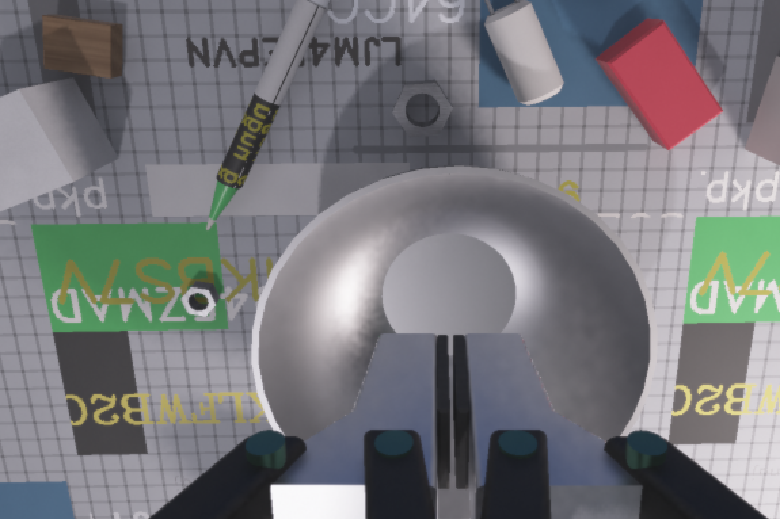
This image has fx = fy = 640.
Q: Measure the sideways offset of the bowl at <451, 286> from the jaws. I need it in mm. No need to be exact.
A: 5 millimetres right
Q: the move, not forward, that aims the claw at the block at <659, 83>? I need it in mm. No need to be exact.
A: 102 millimetres right, 22 millimetres up
Q: Based on the hand-eye camera, up or down to aim at the marker?
A: up
Q: Would you say the charger is left or right of the gripper?
A: right
Q: how to center the jaws on the nut at <422, 126>? left or right, up or down, how much
I need it in mm. No need to be exact.
A: 10 millimetres left, 0 millimetres up
Q: How much does the wrist need to advance for the fingertips to be even with the block at <82, 46>? I need it in mm. No need to be exact.
A: 211 millimetres
Q: Shift the hand to face the block at <82, 46>: how much over and up or down? I need it in mm. No need to be exact.
A: 169 millimetres left, 39 millimetres up
Q: In your own frame, how far and which ways do you need to move to touch the spot at pixel <707, 385>? I need it in mm. No need to be exact.
A: 157 millimetres right, 157 millimetres down, 232 millimetres forward
